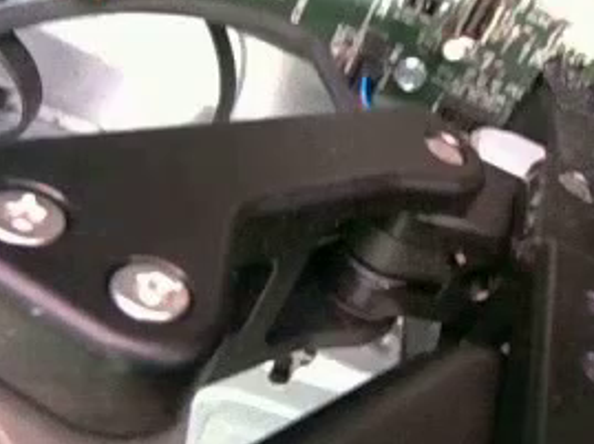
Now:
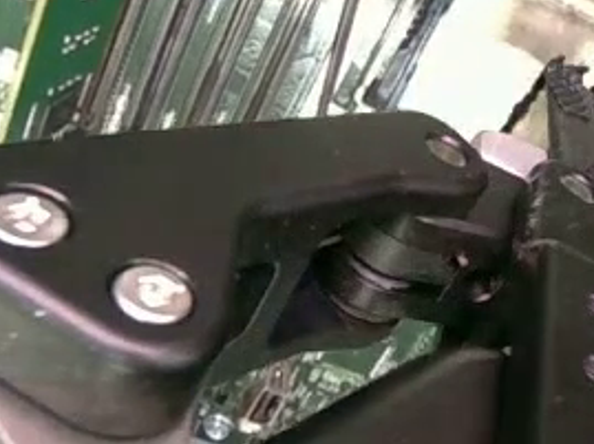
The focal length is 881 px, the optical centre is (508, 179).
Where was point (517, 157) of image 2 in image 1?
moved
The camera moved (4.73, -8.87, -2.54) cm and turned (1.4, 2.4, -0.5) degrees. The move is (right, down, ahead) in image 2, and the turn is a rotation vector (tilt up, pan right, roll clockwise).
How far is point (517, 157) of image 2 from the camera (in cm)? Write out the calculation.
Match in image 1: it moved, so can't triangulate
Depth ≈ 13.4 cm
